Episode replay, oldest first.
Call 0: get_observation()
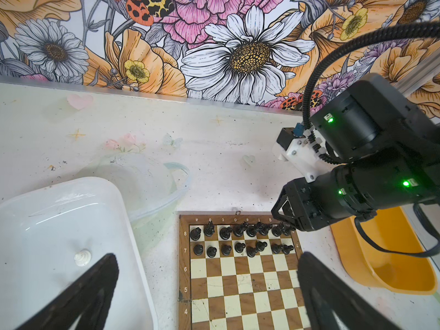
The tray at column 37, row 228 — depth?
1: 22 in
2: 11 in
2
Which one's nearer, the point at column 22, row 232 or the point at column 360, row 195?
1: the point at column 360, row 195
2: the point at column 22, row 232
1
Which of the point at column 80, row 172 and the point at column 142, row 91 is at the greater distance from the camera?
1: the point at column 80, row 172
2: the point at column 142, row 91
2
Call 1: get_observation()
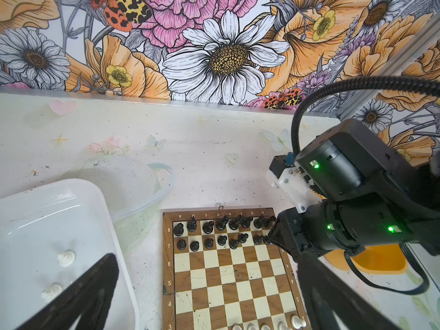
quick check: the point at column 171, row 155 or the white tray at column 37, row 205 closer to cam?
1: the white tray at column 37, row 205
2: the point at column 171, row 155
1
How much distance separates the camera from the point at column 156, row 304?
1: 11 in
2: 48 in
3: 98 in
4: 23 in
1
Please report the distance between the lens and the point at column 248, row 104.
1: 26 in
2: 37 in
1
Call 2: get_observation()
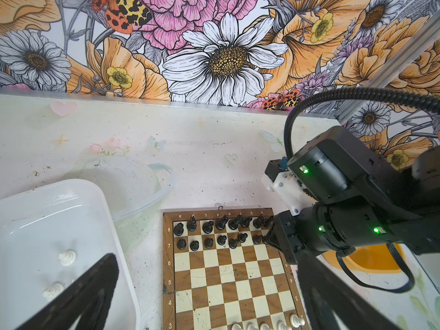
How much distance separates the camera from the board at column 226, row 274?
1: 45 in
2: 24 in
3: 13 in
3
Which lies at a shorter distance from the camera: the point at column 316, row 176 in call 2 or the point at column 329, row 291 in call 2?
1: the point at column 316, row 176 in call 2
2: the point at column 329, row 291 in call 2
2
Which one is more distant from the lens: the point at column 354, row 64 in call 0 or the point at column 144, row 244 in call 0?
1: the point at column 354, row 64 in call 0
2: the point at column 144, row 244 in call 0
1
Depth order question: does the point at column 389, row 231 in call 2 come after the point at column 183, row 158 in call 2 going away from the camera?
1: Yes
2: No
2
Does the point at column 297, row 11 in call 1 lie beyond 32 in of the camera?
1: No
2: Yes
1
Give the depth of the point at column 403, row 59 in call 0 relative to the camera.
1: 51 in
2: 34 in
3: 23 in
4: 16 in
3
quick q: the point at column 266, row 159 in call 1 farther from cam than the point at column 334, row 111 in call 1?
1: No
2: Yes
1
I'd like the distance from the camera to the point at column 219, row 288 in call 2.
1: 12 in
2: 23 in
1
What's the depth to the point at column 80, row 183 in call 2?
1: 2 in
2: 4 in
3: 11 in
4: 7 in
3
